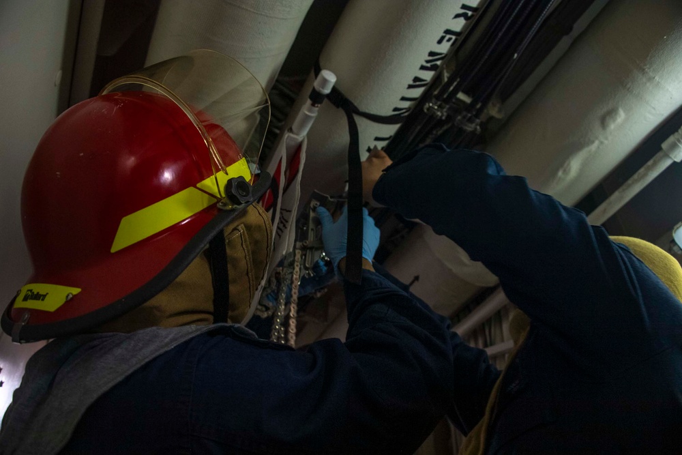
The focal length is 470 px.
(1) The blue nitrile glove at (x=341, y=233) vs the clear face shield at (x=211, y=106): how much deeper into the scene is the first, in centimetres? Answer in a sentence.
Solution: The blue nitrile glove at (x=341, y=233) is 20.2 centimetres farther back.
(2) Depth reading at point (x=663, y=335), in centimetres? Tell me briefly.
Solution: 43.2 centimetres or so.
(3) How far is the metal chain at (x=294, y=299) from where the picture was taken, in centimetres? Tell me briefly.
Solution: Somewhere near 67.2 centimetres.
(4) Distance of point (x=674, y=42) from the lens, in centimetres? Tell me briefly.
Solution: About 67.0 centimetres from the camera.
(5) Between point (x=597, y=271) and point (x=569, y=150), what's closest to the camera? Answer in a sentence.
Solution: It's point (x=597, y=271).
